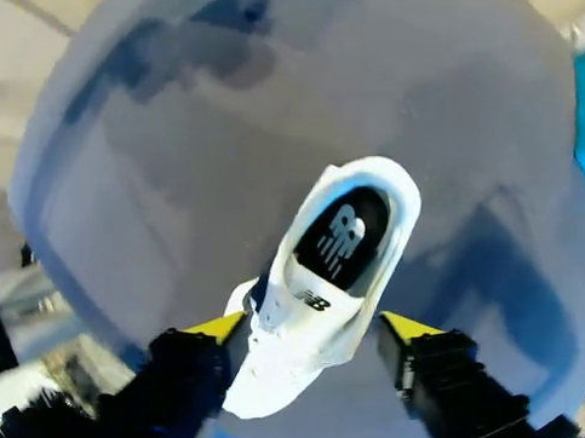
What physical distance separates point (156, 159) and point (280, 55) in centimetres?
18.7

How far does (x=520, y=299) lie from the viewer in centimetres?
22.3

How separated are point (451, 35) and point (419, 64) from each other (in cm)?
8.9

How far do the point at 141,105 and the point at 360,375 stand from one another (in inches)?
17.02

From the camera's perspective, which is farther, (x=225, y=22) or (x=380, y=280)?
(x=225, y=22)

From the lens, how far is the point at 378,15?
0.23 m

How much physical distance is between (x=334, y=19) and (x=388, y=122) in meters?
0.15

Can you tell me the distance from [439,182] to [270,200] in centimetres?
17.7

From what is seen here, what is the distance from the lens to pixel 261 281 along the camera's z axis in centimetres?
25.0

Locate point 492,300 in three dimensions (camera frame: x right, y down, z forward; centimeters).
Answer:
(24.2, 10.1, 22.9)

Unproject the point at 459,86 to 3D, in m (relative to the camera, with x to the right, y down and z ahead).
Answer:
(0.197, -0.162, 0.227)

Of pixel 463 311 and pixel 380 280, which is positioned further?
pixel 463 311

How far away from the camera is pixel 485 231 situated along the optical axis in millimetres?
230

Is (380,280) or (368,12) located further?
(368,12)

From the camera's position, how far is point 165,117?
26.5 centimetres

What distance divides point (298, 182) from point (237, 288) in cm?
12.5

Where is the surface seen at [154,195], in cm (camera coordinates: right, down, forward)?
(-16.3, -2.8, 26.8)

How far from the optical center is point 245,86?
25.4cm

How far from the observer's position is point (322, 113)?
246 millimetres

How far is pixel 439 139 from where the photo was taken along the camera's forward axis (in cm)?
23.3

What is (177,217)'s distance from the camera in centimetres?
26.5
